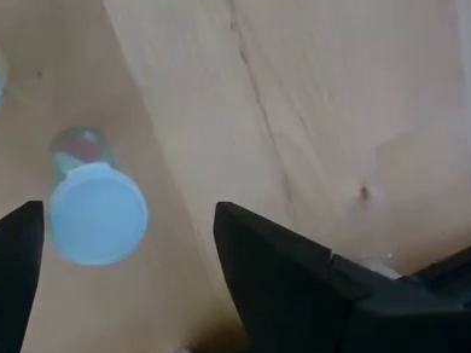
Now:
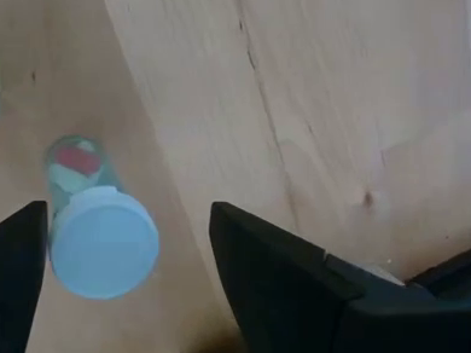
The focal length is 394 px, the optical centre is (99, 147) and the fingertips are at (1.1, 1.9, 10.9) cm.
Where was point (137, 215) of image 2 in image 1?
[128, 188]
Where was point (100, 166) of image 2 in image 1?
[102, 154]
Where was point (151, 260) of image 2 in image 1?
[142, 231]
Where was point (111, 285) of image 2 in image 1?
[104, 253]
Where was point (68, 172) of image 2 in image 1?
[71, 159]
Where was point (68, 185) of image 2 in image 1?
[68, 168]
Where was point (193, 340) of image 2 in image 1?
[194, 332]
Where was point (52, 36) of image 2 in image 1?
[57, 36]
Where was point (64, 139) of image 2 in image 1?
[69, 130]
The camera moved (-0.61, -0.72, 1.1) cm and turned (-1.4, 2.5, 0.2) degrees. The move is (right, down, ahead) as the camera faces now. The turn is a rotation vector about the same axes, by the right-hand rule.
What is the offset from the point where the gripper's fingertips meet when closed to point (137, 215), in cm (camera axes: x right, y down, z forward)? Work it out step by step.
Match in image 1: (128, 188)
Lens distortion: small
With the camera's turn undone = (128, 188) rotated by (1.4, -2.5, -0.2) degrees = (111, 178)
Parallax in y = 178 − 215 = -37 px
Pixels from centre = 178 − 147 = 31 px
Depth = (focal length × move down − pixels from centre × move ahead) ÷ parallax = (394 × (-0.72) − 31 × 1.1) ÷ (-37) = (-283.68 − 34.1) ÷ (-37) = -317.78 ÷ (-37) = 8.6 cm
Right of the camera = (x − centre x) × depth ÷ focal length = (137 − 99) × 8.6 ÷ 394 = 0.8 cm
Down from the camera = (y − centre y) × depth ÷ focal length = (215 − 147) × 8.6 ÷ 394 = 1.5 cm
From the fingertips = (right, down, depth) − fingertips = (0.8, 1.5, 8.6) − (1.1, 1.9, 10.9) = (-0.3, -0.4, -2.3) cm
Between the fingers? maybe
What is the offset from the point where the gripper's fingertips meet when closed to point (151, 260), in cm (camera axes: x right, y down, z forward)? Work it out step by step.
Match in image 1: (142, 231)
Lens distortion: small
With the camera's turn undone = (142, 231) rotated by (1.4, -2.5, -0.2) degrees = (125, 221)
Parallax in y = 221 − 260 = -39 px
Pixels from centre = 221 − 147 = 74 px
Depth = (focal length × move down − pixels from centre × move ahead) ÷ parallax = (394 × (-0.72) − 74 × 1.1) ÷ (-39) = (-283.68 − 81.4) ÷ (-39) = -365.08 ÷ (-39) = 9.4 cm
Right of the camera = (x − centre x) × depth ÷ focal length = (151 − 99) × 9.4 ÷ 394 = 1.2 cm
Down from the camera = (y − centre y) × depth ÷ focal length = (260 − 147) × 9.4 ÷ 394 = 2.7 cm
From the fingertips = (right, down, depth) − fingertips = (1.2, 2.7, 9.4) − (1.1, 1.9, 10.9) = (0.1, 0.8, -1.5) cm
Between the fingers? yes
